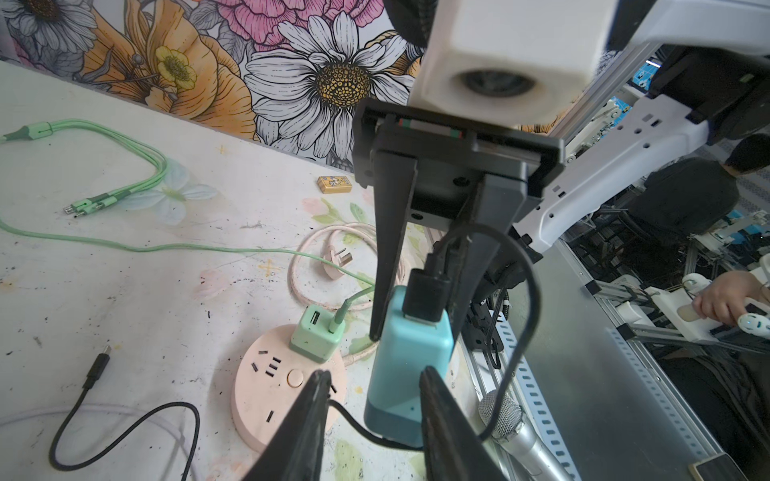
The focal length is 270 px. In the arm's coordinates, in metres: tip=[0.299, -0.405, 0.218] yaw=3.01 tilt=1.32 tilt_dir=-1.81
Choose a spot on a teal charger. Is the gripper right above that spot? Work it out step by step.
Teal charger: at (410, 354)
Where the gripper would land: (360, 400)
Error right in the picture: about 0.010 m
Error up in the picture: about 0.008 m
Picture right, in the arm's axes = (cos(yaw), sin(yaw)) = (cos(3.01), sin(3.01)) = (-0.991, 0.131)
Picture up, in the arm's axes = (-sin(yaw), cos(yaw)) = (-0.131, -0.991)
Move = error right * picture right + error up * picture up = 0.010 * (-0.991, 0.131) + 0.008 * (-0.131, -0.991) = (-0.011, -0.007) m
Target = tip + move = (0.299, -0.405) + (-0.011, -0.007) = (0.288, -0.412) m
Distance to move = sqrt((-0.011)^2 + (-0.007)^2) = 0.013 m
Lined up (within 0.02 m)? 0.013 < 0.02, so yes
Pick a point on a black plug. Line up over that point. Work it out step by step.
Black plug: at (425, 301)
Where the gripper would land: (360, 400)
Error right in the picture: about 0.013 m
Error up in the picture: about 0.023 m
Picture right, in the arm's axes = (cos(yaw), sin(yaw)) = (cos(3.01), sin(3.01)) = (-0.991, 0.131)
Picture up, in the arm's axes = (-sin(yaw), cos(yaw)) = (-0.131, -0.991)
Move = error right * picture right + error up * picture up = 0.013 * (-0.991, 0.131) + 0.023 * (-0.131, -0.991) = (-0.016, -0.021) m
Target = tip + move = (0.299, -0.405) + (-0.016, -0.021) = (0.283, -0.426) m
Distance to move = sqrt((-0.016)^2 + (-0.021)^2) = 0.026 m
Lined up already (within 0.02 m)? 0.026 >= 0.02, so no
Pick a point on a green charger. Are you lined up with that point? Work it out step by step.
Green charger: at (319, 333)
Where the gripper would land: (360, 400)
Error right in the picture: about 0.005 m (measured parallel to the ground, though from here the point appears left of the landing spot)
Error up in the picture: about 0.085 m
Picture right, in the arm's axes = (cos(yaw), sin(yaw)) = (cos(3.01), sin(3.01)) = (-0.991, 0.131)
Picture up, in the arm's axes = (-sin(yaw), cos(yaw)) = (-0.131, -0.991)
Move = error right * picture right + error up * picture up = 0.005 * (-0.991, 0.131) + 0.085 * (-0.131, -0.991) = (-0.016, -0.084) m
Target = tip + move = (0.299, -0.405) + (-0.016, -0.084) = (0.283, -0.489) m
Distance to move = sqrt((-0.016)^2 + (-0.084)^2) = 0.086 m
Lined up (within 0.02 m)? 0.086 >= 0.02, so no
